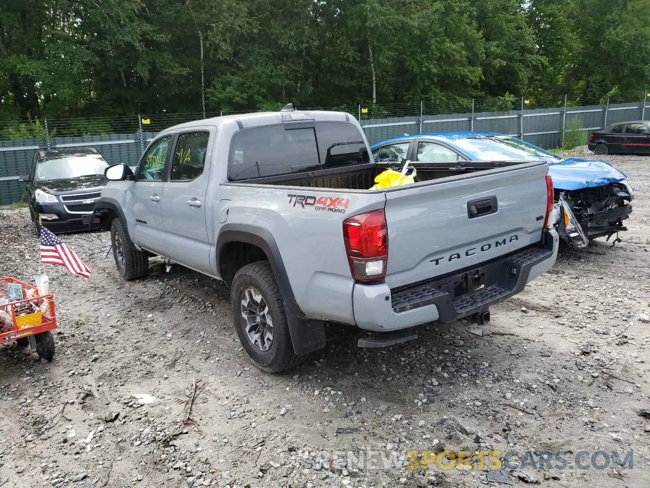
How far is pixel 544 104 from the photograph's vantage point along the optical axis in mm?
28406

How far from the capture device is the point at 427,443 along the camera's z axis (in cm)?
332

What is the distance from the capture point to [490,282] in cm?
401

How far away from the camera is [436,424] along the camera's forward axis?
3.52 m

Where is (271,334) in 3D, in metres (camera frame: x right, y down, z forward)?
(-0.42, 0.70, 4.15)

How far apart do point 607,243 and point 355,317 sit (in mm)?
6075

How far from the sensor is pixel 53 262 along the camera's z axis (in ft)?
17.2

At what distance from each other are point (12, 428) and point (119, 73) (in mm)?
22913

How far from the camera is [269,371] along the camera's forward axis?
4.21m

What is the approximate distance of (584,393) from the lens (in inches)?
149

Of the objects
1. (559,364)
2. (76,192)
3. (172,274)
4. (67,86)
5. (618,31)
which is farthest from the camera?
(618,31)

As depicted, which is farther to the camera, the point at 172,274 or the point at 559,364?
the point at 172,274

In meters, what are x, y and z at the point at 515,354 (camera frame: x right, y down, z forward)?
(1.60, 0.92, 4.45)

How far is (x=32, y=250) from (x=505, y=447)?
888cm

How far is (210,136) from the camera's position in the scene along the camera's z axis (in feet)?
15.9

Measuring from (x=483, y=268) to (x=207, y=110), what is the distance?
22837 mm

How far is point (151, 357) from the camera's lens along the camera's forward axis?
4.81 m

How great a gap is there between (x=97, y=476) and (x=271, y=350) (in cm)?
143

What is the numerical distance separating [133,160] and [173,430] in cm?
1515

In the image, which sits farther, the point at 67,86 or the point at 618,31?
the point at 618,31

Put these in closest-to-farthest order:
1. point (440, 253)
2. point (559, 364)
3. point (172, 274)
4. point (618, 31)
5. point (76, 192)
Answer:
point (440, 253), point (559, 364), point (172, 274), point (76, 192), point (618, 31)

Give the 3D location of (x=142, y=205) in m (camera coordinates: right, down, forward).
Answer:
(-2.09, -0.45, 6.09)
